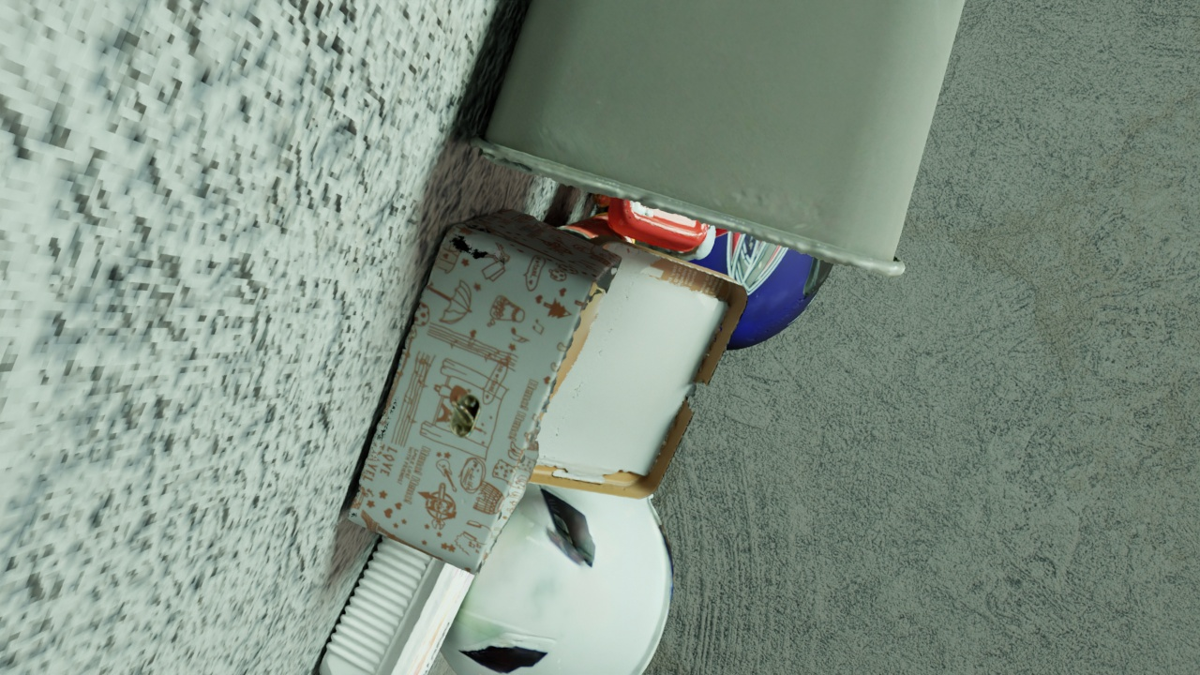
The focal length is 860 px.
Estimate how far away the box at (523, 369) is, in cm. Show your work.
Opposite edges: (591, 240), (470, 573)
Actual span ≈ 21.9 cm
Span in pixels = √((591 − 470)² + (573 − 240)²) = 354 px
Depth = focal length × actual span / span in pixels = 860 × 21.9 / 354 = 53.2 cm
